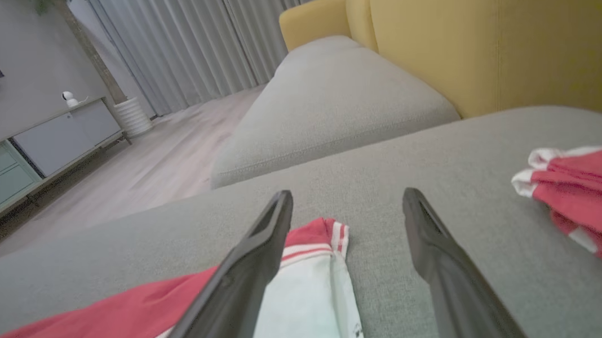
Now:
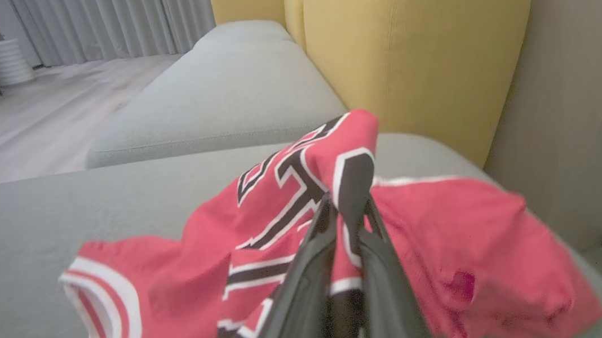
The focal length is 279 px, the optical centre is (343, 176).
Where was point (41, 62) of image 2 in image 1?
[155, 113]
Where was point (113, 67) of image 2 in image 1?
[209, 107]
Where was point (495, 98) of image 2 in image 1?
out of view
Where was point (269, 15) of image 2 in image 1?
[333, 30]
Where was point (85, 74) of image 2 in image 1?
[190, 117]
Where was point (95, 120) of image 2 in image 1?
[204, 153]
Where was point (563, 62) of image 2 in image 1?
out of view
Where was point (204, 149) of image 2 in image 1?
[310, 158]
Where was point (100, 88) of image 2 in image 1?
[203, 125]
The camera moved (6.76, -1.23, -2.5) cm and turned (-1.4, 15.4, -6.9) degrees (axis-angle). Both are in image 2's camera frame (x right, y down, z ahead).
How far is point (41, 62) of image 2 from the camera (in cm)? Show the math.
In image 1: (155, 113)
Lens distortion: too large to triangulate
Depth by eye ≈ 276.2 cm
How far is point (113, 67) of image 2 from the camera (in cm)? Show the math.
In image 1: (209, 107)
Lens distortion: too large to triangulate
Depth by eye ≈ 260.1 cm
